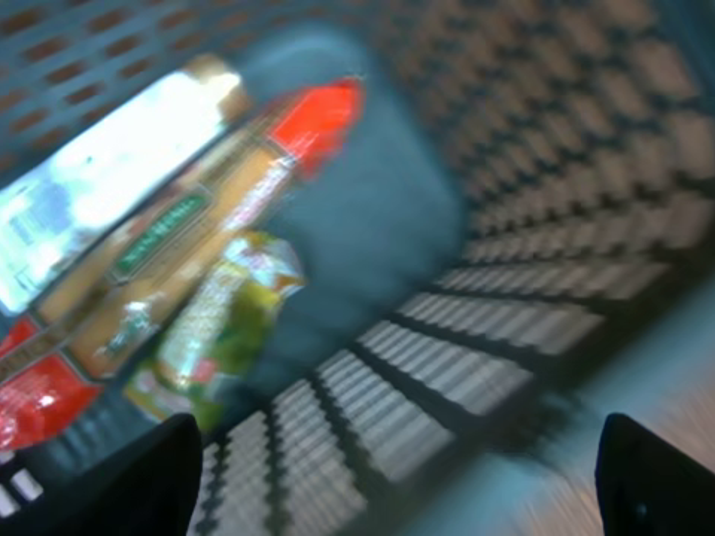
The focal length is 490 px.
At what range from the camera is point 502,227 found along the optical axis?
0.347m

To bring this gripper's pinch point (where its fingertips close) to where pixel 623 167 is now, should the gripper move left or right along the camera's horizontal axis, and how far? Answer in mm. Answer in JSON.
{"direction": "right", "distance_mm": 130}

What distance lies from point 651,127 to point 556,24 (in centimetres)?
7.1

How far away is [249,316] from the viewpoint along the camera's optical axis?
0.334 m

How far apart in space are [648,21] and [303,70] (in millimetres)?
269

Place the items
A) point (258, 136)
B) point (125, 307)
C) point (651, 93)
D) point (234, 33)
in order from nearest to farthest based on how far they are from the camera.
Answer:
point (651, 93) → point (125, 307) → point (258, 136) → point (234, 33)

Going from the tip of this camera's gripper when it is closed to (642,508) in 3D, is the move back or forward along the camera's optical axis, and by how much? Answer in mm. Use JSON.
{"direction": "back", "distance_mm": 20}

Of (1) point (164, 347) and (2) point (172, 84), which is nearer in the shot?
(1) point (164, 347)

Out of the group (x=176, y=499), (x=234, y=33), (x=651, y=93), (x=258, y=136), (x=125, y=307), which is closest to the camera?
(x=176, y=499)

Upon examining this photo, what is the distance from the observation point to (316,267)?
38.0 centimetres

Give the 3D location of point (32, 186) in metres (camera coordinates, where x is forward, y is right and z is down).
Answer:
(0.329, -0.212, -0.053)

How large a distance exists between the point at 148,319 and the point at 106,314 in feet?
0.083

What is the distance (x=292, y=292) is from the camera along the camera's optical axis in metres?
0.375

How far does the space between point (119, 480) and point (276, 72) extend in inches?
14.80

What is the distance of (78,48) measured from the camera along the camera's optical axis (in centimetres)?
28.4

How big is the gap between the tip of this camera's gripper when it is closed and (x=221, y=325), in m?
0.234

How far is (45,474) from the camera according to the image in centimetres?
32.7

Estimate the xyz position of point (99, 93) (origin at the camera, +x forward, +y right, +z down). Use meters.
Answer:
(0.315, -0.162, -0.110)

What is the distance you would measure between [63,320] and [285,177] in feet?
0.533

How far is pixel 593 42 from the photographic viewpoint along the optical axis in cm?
22.2

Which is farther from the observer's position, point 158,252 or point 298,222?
point 298,222

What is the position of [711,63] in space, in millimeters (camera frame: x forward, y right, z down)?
(181, 141, -81)

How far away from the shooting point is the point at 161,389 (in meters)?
0.309

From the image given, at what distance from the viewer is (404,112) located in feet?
1.295

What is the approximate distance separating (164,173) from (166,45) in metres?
0.081

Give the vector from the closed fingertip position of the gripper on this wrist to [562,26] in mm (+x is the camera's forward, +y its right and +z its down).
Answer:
(137, 96, -154)

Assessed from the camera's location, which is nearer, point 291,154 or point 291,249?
point 291,154
